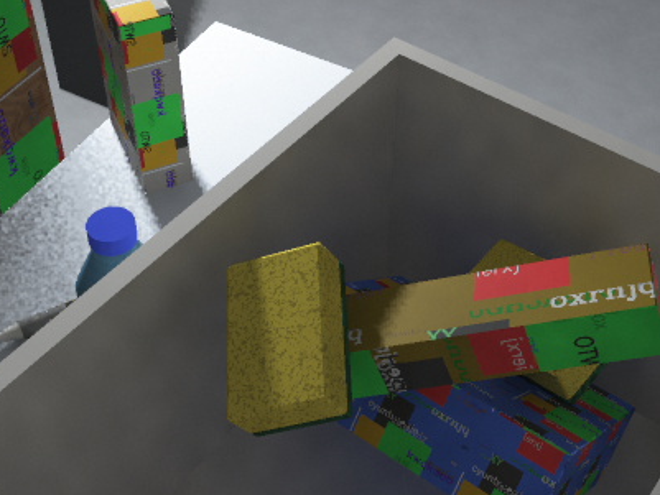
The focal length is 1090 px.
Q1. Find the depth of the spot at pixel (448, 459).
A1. roughly 24.7 in

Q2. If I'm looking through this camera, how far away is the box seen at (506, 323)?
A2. roughly 22.5 in

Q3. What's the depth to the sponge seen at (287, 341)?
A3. roughly 22.7 in

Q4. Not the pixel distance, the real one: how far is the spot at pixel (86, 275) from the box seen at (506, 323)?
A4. roughly 10.7 in

